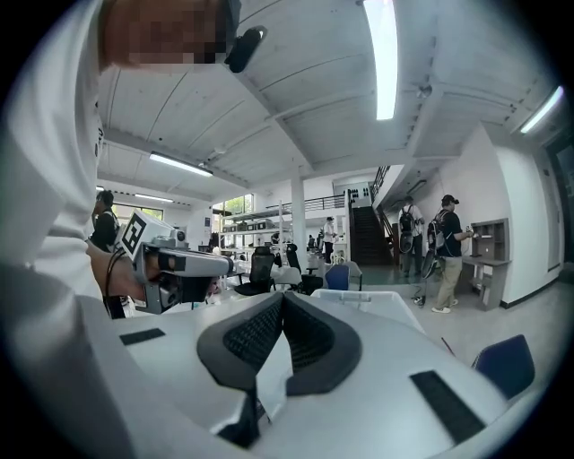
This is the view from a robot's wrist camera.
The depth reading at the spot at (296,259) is 2.60m.
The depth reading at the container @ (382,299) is 0.56m.
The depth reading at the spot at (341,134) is 1.90m.
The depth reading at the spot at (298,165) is 2.94m.
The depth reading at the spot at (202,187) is 3.75m.
